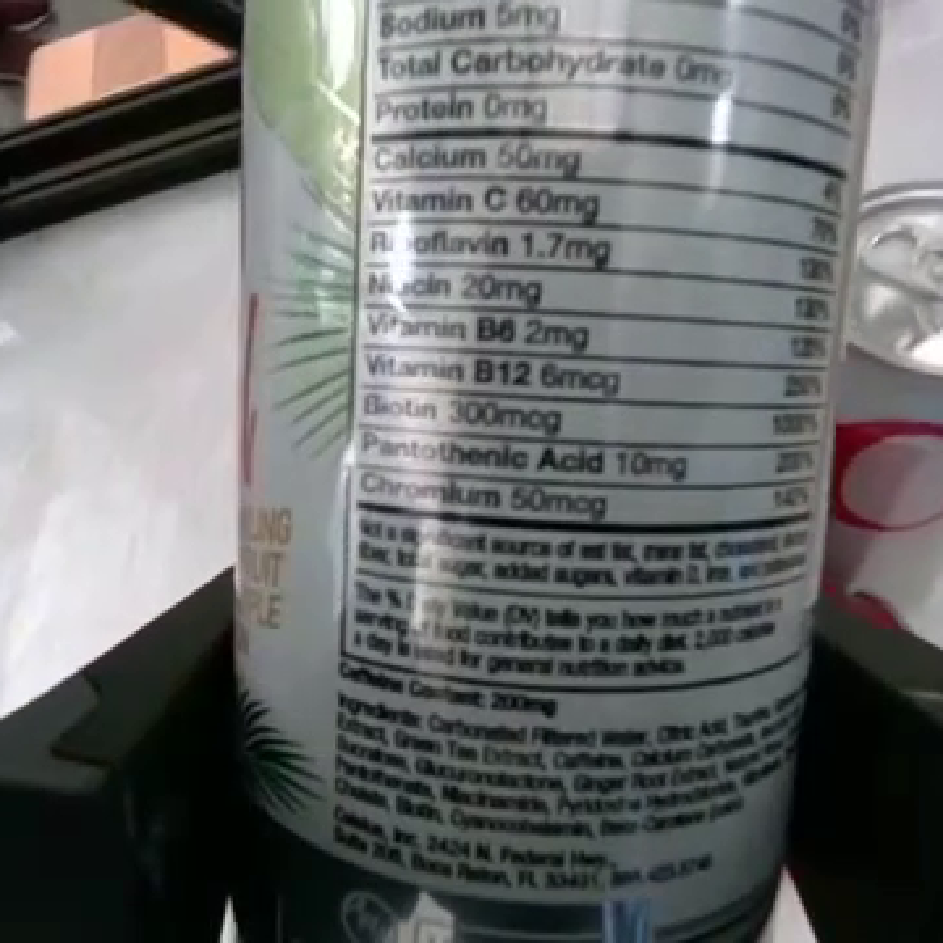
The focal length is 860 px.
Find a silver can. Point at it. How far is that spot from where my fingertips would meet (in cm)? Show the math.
Where the fingertips would meet: pixel (493, 620), depth ≈ 10.9 cm
Silver can: pixel (548, 394), depth ≈ 6.3 cm
Ahead = object depth - fingertip depth = 6.3 - 10.9 = -4.6 cm
Right of the fingertips ≈ 0.0 cm
Down from the fingertips ≈ -2.4 cm
Distance = √(ahead² + right² + down²) = √((-4.6)² + 0.0² + (-2.4)²) = 5.2 cm
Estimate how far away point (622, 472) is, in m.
0.064
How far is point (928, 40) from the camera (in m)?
0.383
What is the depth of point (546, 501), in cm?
6.4
